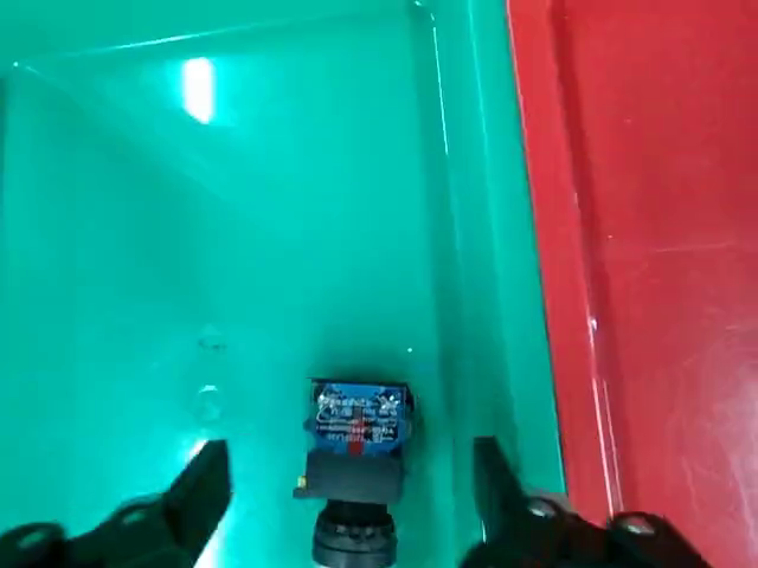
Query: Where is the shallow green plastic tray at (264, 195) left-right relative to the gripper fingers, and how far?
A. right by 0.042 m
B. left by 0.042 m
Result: B
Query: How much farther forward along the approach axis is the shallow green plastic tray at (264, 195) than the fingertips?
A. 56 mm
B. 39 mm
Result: A
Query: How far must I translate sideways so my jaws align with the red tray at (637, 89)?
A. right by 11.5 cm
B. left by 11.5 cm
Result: A
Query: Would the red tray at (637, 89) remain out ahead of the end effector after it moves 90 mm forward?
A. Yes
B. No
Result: B
